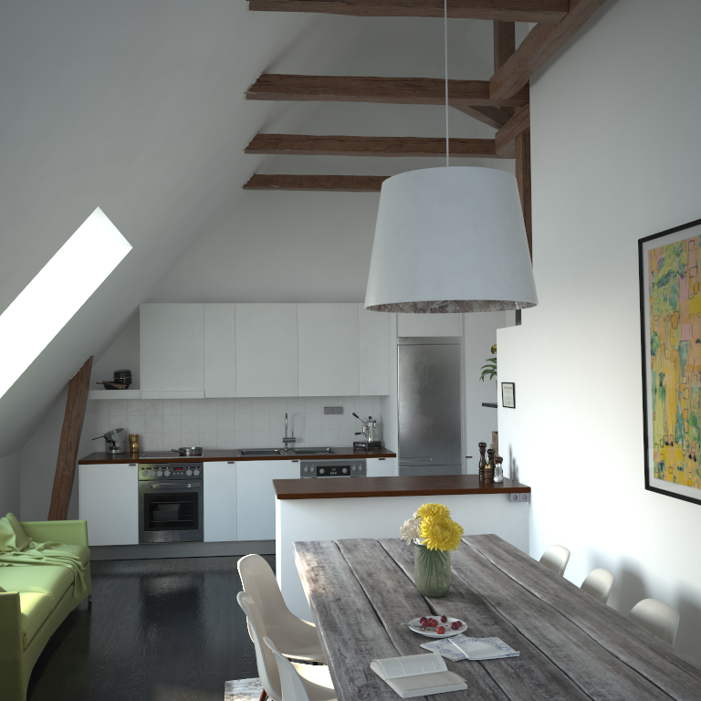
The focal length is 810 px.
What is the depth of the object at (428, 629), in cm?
282.0
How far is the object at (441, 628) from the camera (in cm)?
282.3
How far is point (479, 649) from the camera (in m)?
2.631
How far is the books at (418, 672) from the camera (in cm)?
240.2
